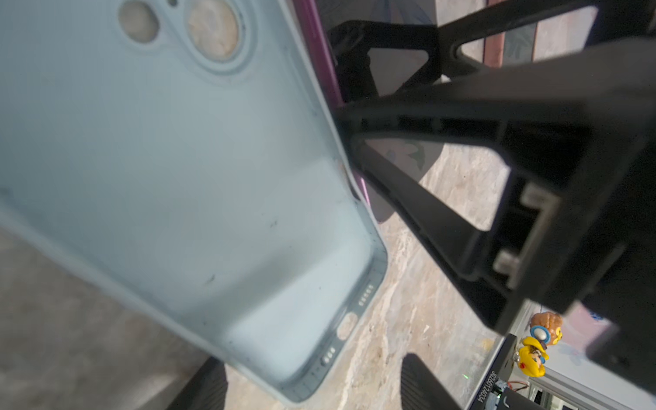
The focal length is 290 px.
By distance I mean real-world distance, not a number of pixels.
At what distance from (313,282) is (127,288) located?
68 mm

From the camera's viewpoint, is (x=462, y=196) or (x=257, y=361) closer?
(x=257, y=361)

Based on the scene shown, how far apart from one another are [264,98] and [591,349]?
0.11 m

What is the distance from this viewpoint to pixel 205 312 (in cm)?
8.9

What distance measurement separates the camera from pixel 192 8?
7.1cm

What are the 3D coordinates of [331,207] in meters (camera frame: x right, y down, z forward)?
(0.001, 0.001, 0.121)

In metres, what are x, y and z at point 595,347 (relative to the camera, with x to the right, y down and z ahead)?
(0.064, 0.032, 0.074)

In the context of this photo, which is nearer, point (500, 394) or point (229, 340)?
point (229, 340)

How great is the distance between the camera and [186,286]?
0.08m

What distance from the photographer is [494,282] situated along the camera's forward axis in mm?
76

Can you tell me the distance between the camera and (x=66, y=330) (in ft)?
0.21

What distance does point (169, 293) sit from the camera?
0.08 m

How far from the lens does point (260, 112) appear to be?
8.9cm

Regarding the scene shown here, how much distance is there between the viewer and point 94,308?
6.8 centimetres

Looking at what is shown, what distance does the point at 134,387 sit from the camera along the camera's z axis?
7.8cm

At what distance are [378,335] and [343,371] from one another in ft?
0.10

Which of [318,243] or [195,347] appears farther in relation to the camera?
[318,243]

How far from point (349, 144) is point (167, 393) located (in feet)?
0.30

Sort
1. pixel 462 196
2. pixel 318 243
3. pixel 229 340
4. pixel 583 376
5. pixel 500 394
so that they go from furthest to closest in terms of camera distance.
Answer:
1. pixel 583 376
2. pixel 500 394
3. pixel 462 196
4. pixel 318 243
5. pixel 229 340

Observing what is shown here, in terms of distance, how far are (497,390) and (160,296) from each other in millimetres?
438

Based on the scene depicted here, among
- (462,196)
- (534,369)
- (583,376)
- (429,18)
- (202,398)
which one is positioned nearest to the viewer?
(202,398)

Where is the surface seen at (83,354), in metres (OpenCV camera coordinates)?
(-0.059, 0.034, 0.068)

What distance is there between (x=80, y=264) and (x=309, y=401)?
0.11m
